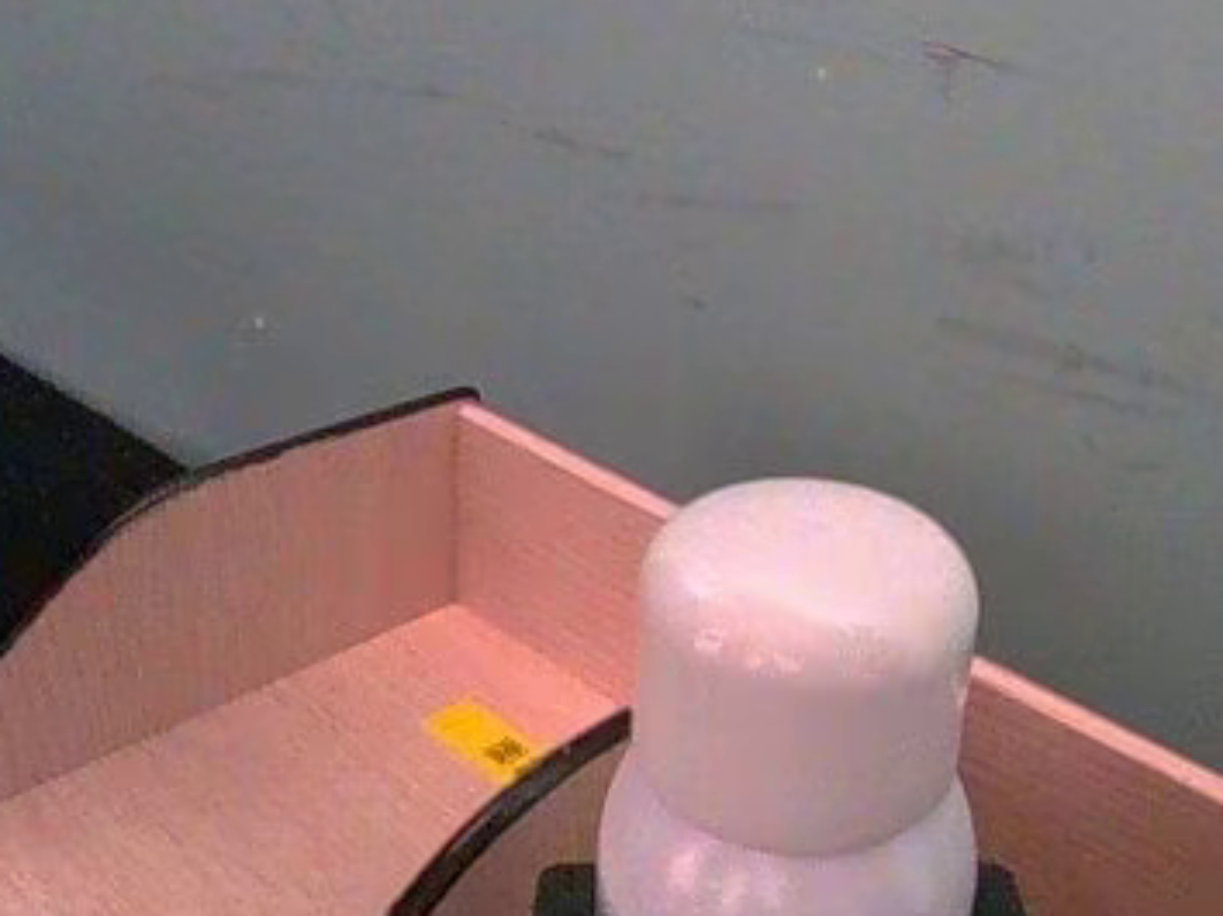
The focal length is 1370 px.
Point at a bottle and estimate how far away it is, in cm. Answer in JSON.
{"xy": [792, 762], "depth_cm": 12.2}
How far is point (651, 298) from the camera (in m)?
0.380
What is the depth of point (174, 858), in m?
0.254
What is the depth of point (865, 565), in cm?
12.5
